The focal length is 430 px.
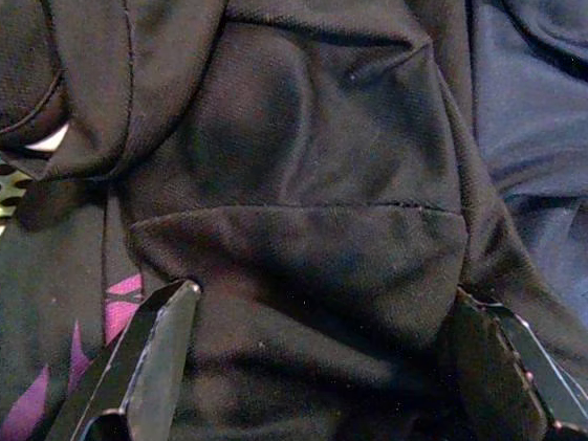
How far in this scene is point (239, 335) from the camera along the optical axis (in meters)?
0.101

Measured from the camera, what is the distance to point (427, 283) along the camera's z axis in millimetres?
98

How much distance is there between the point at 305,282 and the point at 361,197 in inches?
0.94

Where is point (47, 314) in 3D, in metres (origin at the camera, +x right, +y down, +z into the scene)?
(-0.058, 0.022, 0.100)

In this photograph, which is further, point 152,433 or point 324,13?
point 324,13

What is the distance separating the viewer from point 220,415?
0.100 meters

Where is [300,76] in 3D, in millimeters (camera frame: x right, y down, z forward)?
(1, -36, 107)

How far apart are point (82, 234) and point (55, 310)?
0.021m

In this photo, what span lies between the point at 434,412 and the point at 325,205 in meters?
0.054

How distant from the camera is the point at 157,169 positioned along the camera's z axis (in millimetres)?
113

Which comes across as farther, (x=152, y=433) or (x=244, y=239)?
(x=244, y=239)

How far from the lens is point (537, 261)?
114 mm

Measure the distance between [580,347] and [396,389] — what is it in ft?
0.139

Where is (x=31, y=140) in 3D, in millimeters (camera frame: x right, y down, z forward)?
(-60, -18, 98)

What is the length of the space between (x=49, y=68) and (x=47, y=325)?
0.058m

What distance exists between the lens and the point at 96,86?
0.094 metres

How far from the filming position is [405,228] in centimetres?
9.8

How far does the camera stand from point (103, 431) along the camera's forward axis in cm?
6.5

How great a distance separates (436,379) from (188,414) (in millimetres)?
58

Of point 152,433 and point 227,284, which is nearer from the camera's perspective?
point 152,433

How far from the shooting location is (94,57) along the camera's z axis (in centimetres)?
9.2
